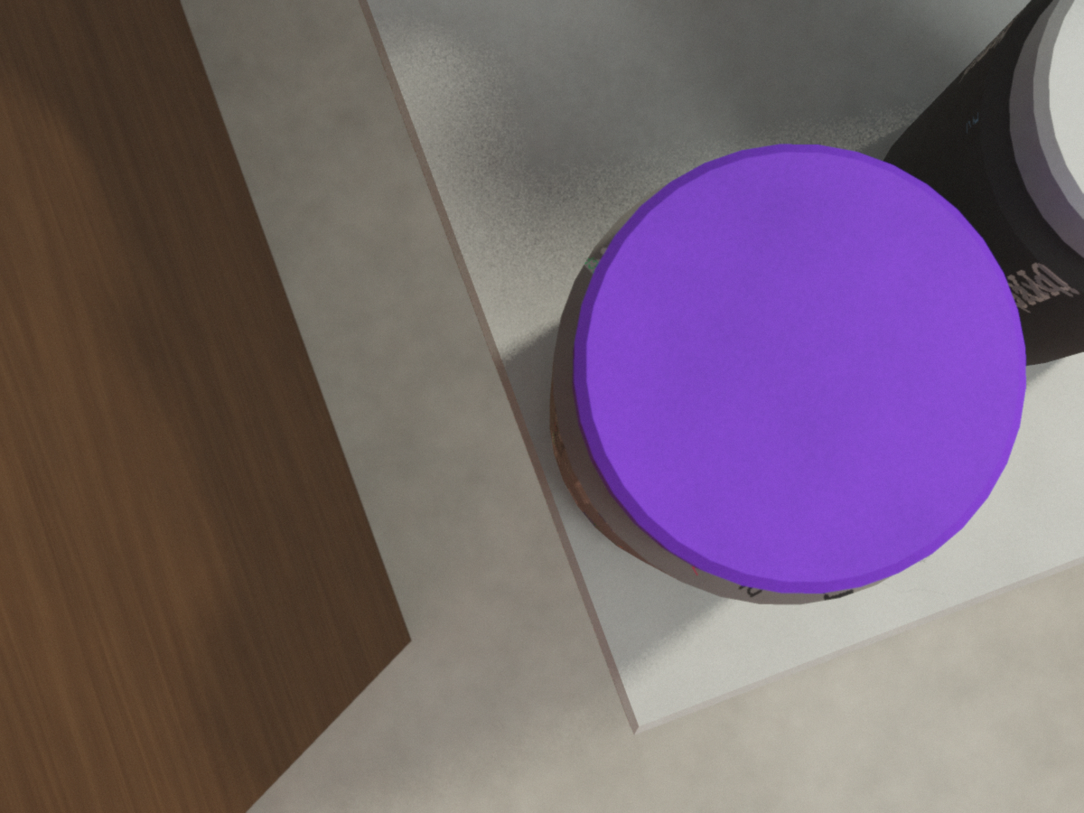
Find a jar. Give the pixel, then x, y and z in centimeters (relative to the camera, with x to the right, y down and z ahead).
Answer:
(787, 376), at (4.1, -0.5, 20.0)

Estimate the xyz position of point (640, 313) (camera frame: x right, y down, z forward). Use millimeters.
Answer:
(16, -16, 201)

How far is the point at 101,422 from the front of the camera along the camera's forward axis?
0.491 metres

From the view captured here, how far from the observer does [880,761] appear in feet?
3.649

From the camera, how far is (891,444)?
0.199m

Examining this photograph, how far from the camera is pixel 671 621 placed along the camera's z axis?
0.313 meters

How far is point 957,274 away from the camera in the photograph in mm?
202

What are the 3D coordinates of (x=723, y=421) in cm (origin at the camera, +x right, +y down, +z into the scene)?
(3.0, 0.2, 20.0)

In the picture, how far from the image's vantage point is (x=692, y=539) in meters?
0.198

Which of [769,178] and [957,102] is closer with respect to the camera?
[769,178]

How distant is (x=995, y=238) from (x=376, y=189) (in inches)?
37.95

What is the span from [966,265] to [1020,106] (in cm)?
4.1

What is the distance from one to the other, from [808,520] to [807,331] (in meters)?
0.031

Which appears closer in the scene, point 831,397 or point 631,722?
point 831,397

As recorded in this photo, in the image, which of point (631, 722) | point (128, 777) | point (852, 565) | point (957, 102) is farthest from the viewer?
point (128, 777)

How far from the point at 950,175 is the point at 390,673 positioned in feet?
3.093

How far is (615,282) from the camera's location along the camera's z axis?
201mm

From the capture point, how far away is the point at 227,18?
3.838ft
